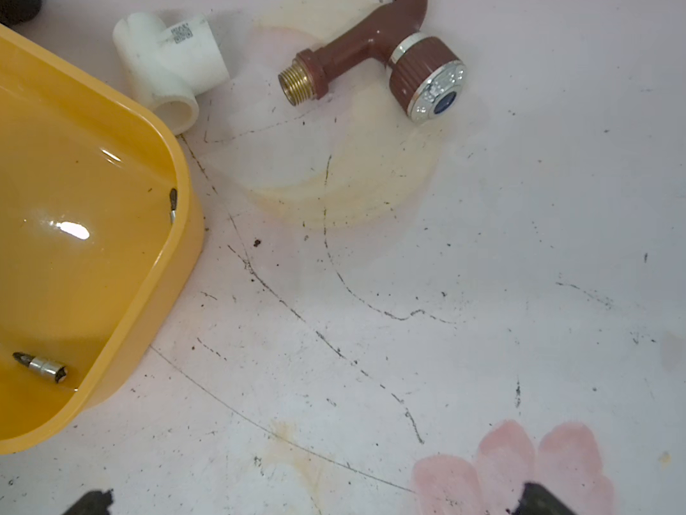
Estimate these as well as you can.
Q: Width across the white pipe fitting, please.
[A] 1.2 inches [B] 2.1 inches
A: [B] 2.1 inches
